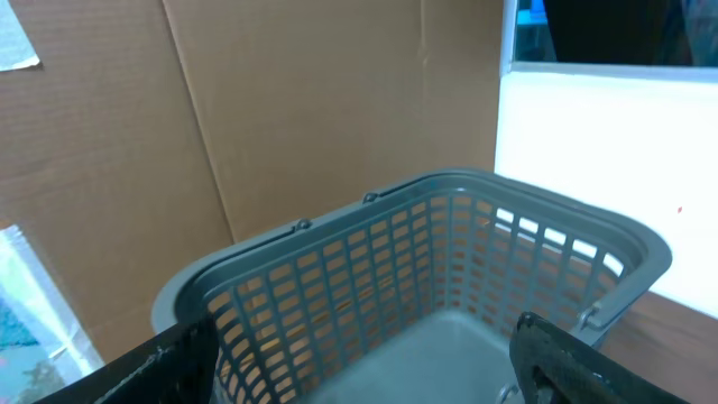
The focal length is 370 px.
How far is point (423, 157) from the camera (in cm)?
67.9
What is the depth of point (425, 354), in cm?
53.3
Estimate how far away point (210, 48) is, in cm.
41.0
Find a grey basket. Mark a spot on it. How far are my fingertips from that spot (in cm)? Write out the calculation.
Where the fingertips would meet: at (358, 331), depth ~ 9.5 cm
Grey basket: at (462, 240), depth ~ 54.0 cm
Ahead = object depth - fingertip depth = 54.0 - 9.5 = 44.5 cm
Right of the fingertips ~ 15.1 cm
Down from the fingertips ~ 2.3 cm
Distance = sqrt(ahead**2 + right**2 + down**2) = sqrt(44.5**2 + 15.1**2 + 2.3**2) = 47.0 cm
